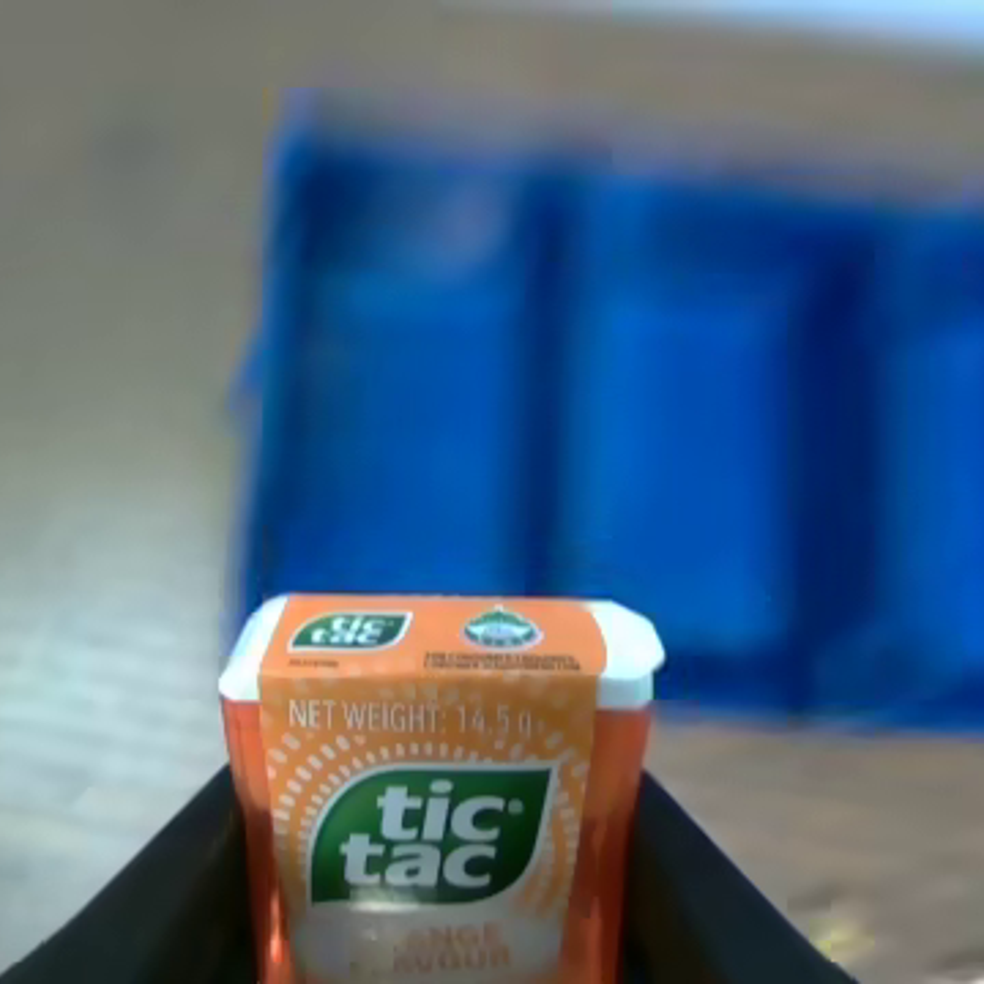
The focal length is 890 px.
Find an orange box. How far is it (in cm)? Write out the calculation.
Pixel: (433, 714)
Endpoints: (236, 789), (635, 789)
Size in pixels = 635 - 236 = 399 px
Real size: about 3.1 cm
Depth = focal length * real size / size in pixels = 890 * 3.1 / 399 = 6.9 cm
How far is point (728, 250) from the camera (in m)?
0.321
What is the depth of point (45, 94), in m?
0.314
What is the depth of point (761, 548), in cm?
32.0
